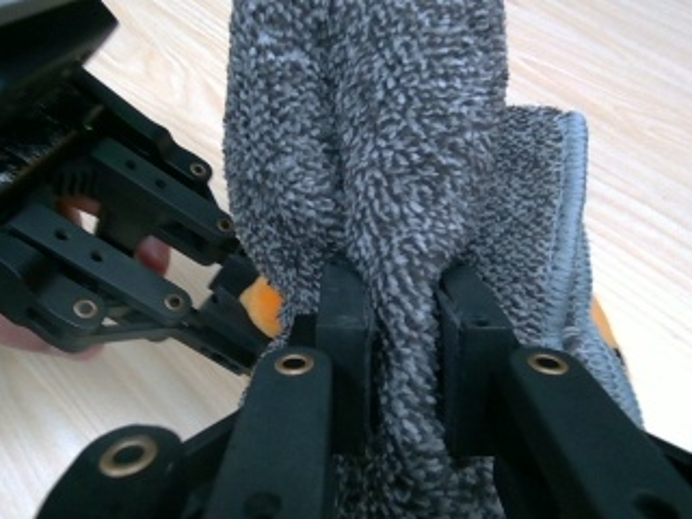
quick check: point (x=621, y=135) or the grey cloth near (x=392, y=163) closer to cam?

The grey cloth near (x=392, y=163) is nearer.

